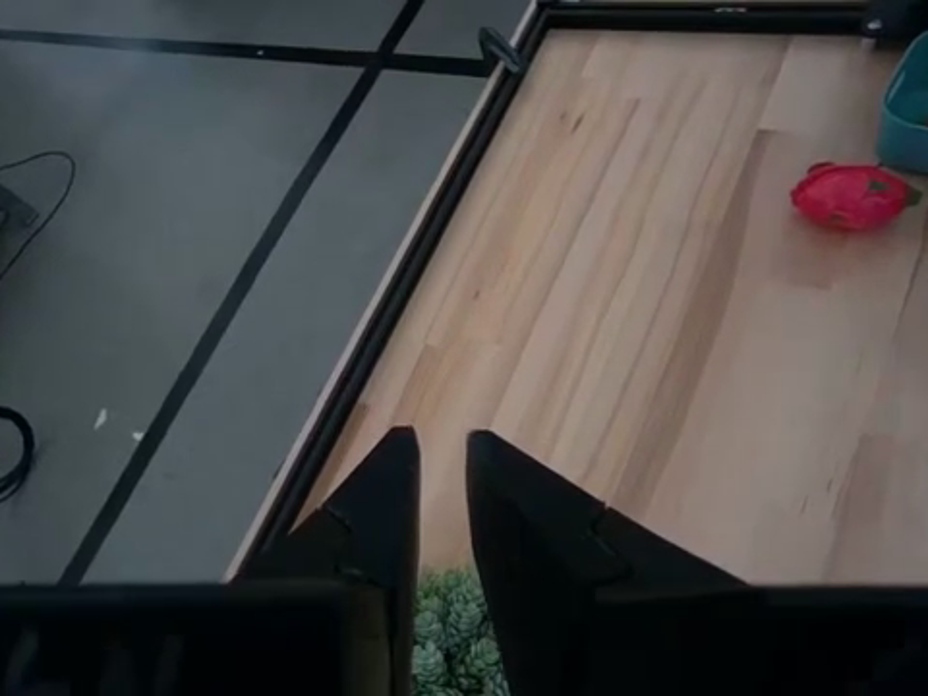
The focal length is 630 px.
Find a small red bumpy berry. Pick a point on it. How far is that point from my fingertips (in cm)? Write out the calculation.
Where the fingertips would meet: at (441, 463), depth ≈ 11.0 cm
Small red bumpy berry: at (849, 196), depth ≈ 48.4 cm
Ahead = object depth - fingertip depth = 48.4 - 11.0 = 37.4 cm
Right of the fingertips ≈ 35.4 cm
Down from the fingertips ≈ -14.3 cm
Distance = √(ahead² + right² + down²) = √(37.4² + 35.4² + (-14.3)²) = 53.4 cm
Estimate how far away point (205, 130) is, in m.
2.368
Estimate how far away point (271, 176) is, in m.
2.116
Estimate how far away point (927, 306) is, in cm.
46.2
